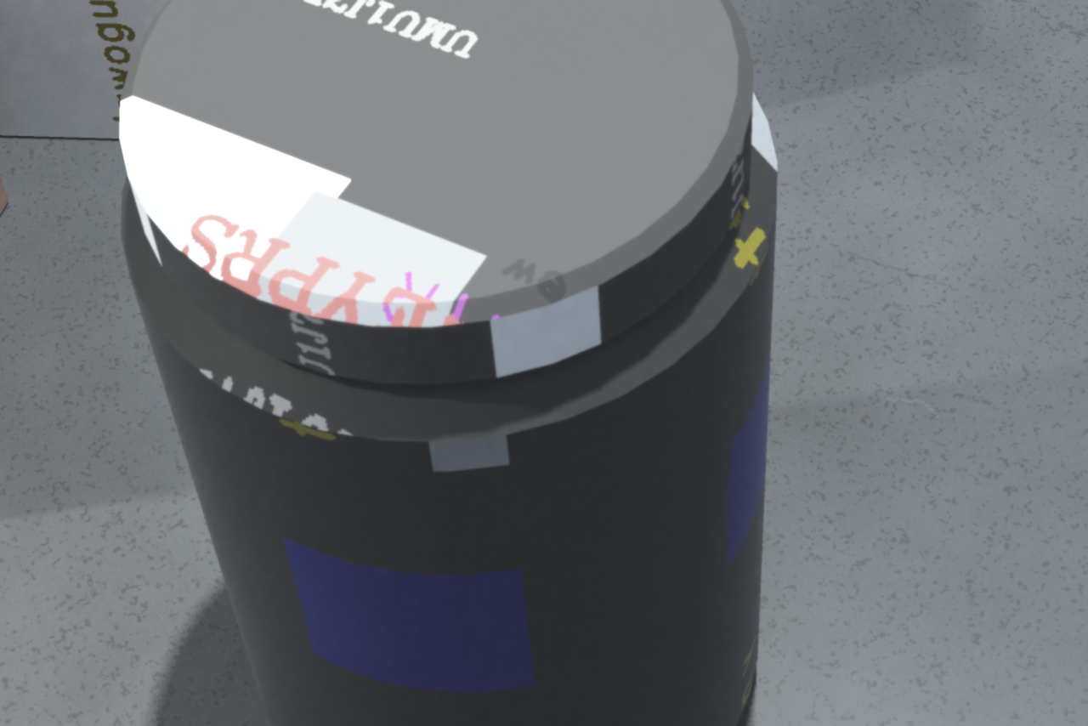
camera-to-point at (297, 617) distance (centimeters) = 31.6
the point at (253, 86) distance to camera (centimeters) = 28.1
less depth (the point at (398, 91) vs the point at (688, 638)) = point at (398, 91)
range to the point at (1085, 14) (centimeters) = 48.7
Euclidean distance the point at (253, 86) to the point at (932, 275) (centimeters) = 20.0
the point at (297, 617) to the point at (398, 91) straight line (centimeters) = 8.3
